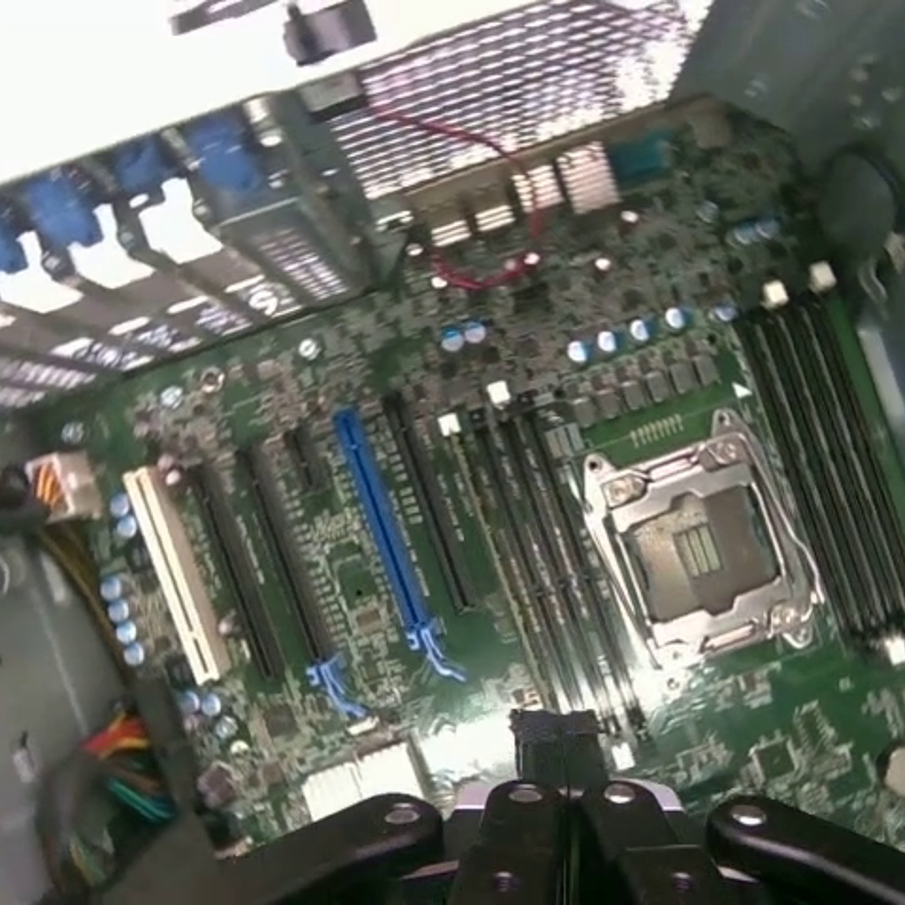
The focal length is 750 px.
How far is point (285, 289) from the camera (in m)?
0.26
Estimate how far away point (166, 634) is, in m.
0.30
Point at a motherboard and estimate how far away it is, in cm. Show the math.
Position in the image: (423, 510)
Opposite edges: (178, 690), (895, 457)
Apparent size = √((895 - 178)² + (690 - 457)²) = 754 px
Actual size ≈ 30.9 cm
Depth = focal length · actual size / apparent size = 750 · 30.9 / 754 = 30.7 cm
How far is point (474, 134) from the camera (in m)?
0.24
